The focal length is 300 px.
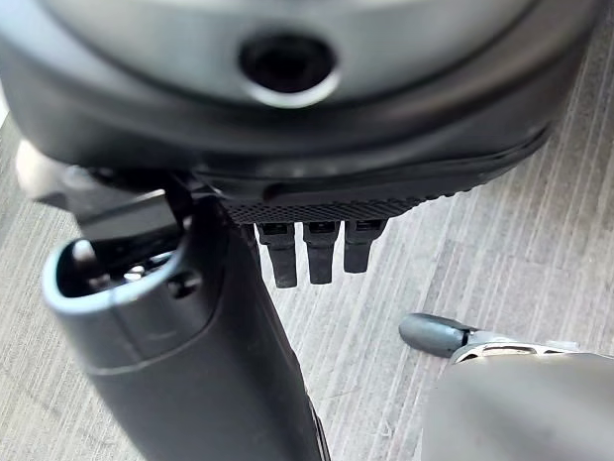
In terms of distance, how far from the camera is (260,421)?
0.077 metres

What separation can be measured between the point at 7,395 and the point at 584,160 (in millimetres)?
1396

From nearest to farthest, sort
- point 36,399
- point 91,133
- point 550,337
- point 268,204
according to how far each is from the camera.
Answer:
point 91,133 → point 268,204 → point 550,337 → point 36,399

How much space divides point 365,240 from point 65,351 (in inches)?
34.89

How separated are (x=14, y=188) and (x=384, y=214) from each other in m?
1.122

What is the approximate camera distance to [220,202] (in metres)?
0.072

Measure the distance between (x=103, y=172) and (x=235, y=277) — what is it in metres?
0.033

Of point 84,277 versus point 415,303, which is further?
point 415,303

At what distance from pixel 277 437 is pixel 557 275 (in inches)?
25.74

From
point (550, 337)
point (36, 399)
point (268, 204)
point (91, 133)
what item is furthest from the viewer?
point (36, 399)

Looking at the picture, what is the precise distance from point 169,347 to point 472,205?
0.628m

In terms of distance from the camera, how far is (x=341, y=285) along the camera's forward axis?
0.592m

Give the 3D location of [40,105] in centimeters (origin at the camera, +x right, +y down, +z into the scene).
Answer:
(-4.3, -2.0, 4.8)

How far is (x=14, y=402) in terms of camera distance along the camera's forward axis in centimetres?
70.2

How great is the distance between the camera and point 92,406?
668 millimetres

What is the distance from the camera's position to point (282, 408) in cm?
8.3

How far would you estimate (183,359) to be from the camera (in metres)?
0.061

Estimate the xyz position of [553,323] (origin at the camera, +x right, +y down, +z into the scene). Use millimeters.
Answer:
(438, 166, 532)

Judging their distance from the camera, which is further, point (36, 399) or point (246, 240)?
point (36, 399)

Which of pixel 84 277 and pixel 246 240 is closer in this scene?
pixel 84 277

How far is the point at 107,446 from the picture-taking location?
644 mm

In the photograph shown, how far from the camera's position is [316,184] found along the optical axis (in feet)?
0.221

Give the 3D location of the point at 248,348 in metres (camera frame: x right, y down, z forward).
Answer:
(-0.014, 0.028, 0.070)
